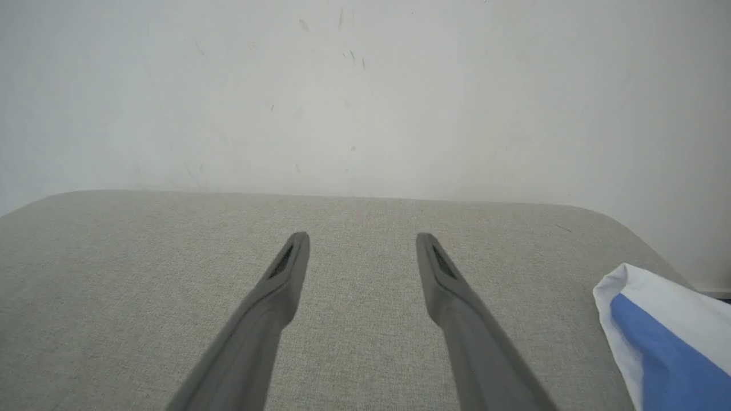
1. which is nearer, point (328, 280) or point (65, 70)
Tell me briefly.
Of point (328, 280) and point (65, 70), the one in front from the camera's view is point (328, 280).
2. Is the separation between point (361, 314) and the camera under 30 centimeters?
yes
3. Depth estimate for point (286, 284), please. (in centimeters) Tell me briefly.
The camera is separated from point (286, 284) by 8.5 centimeters.
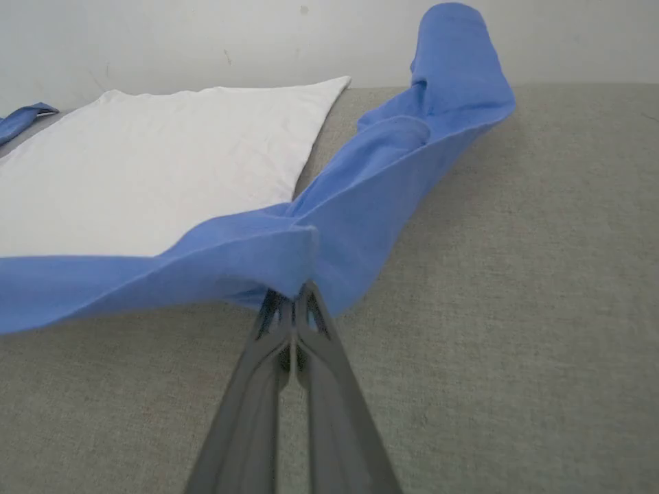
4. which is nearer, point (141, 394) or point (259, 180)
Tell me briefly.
Of point (141, 394) and point (259, 180), the one in front from the camera's view is point (141, 394).
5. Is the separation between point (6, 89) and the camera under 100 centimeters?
yes
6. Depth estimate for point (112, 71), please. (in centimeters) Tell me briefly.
The camera is separated from point (112, 71) by 52.8 centimeters.
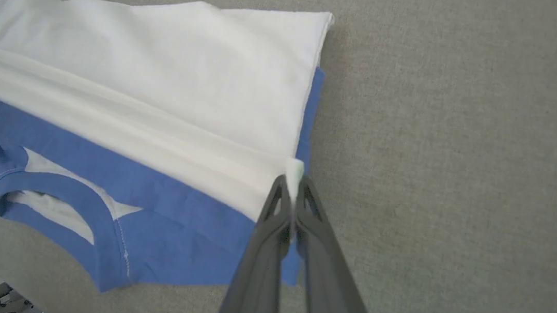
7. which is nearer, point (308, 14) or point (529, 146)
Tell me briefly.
Of point (308, 14) and point (529, 146), the one in front from the camera's view is point (529, 146).
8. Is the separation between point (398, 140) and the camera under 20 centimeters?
yes
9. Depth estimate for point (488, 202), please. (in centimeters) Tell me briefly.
The camera is separated from point (488, 202) by 14.7 centimeters.
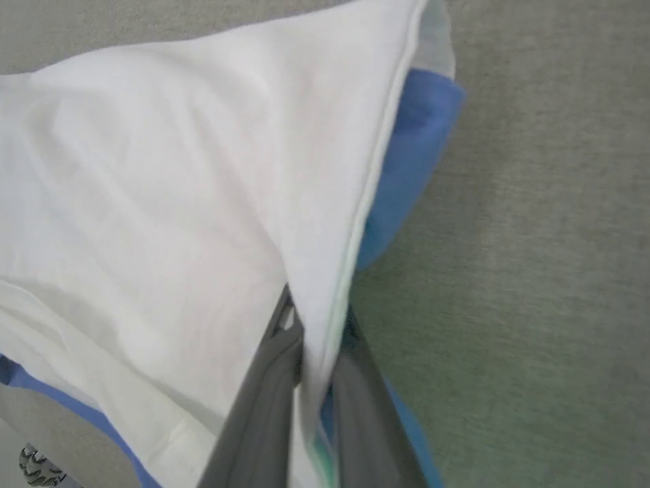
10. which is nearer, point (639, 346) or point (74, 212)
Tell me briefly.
Of point (639, 346) and point (74, 212), the one in front from the camera's view is point (639, 346).
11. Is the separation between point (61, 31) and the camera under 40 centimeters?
yes
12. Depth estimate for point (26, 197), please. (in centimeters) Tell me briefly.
The camera is separated from point (26, 197) by 19.1 centimeters.
